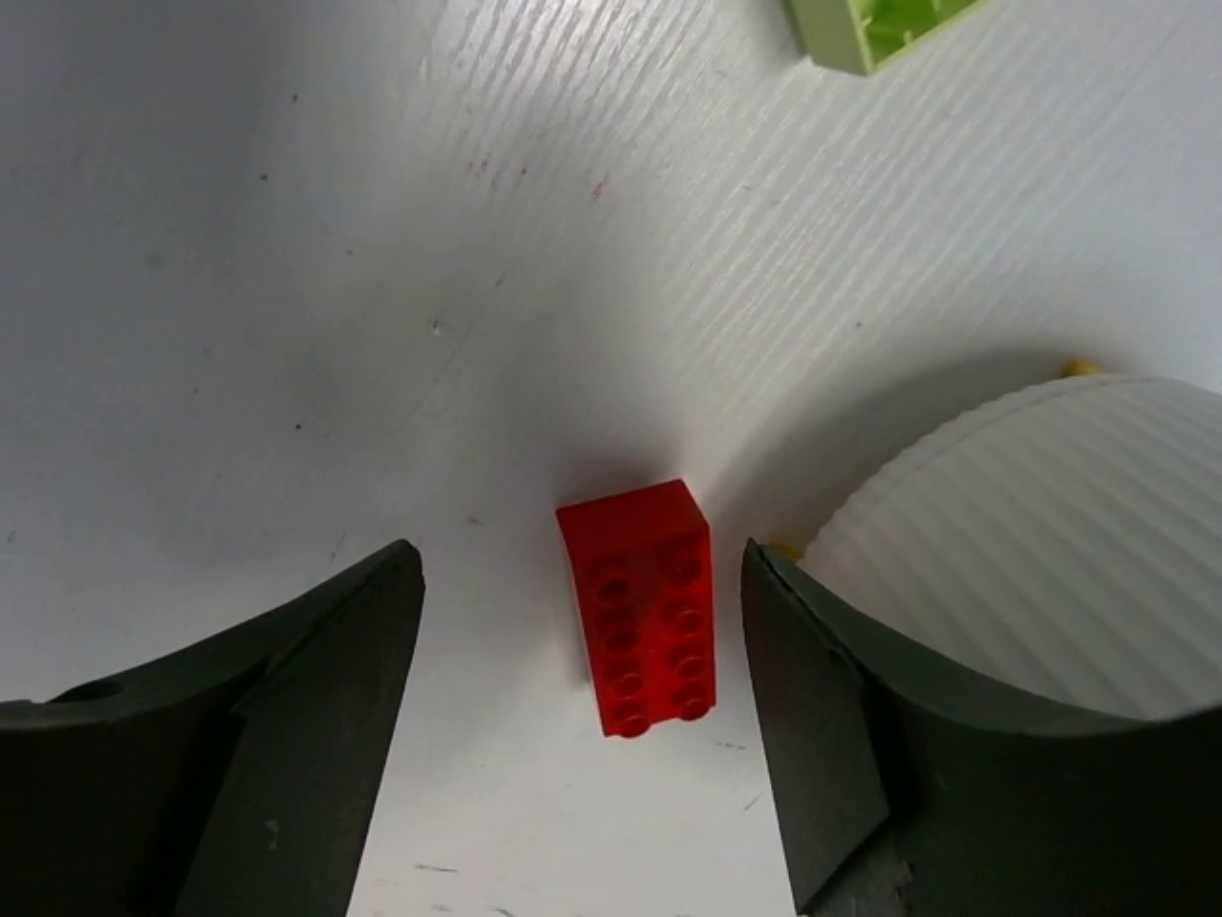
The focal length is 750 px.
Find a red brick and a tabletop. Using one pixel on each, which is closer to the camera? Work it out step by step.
Red brick: pixel (638, 606), depth ≈ 17.1 cm
Tabletop: pixel (287, 251), depth ≈ 13.1 cm
Compare the depths: 13.1 < 17.1
Closer to the camera: tabletop
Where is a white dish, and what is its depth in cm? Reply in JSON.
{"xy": [1030, 554], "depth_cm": 13.2}
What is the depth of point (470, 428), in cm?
15.9
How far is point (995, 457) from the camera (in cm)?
15.0
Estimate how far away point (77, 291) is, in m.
0.126
